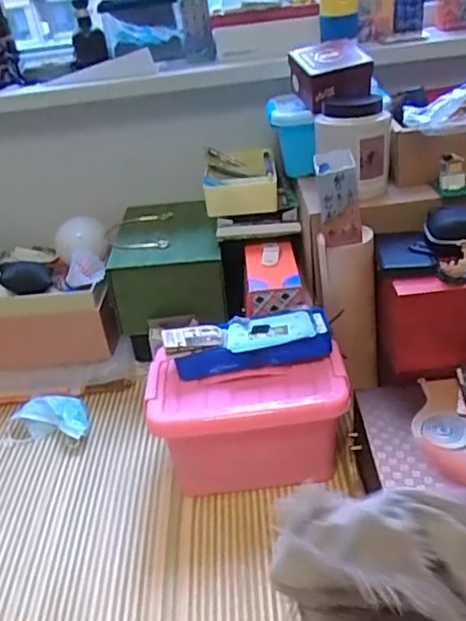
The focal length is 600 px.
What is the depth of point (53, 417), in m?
0.926
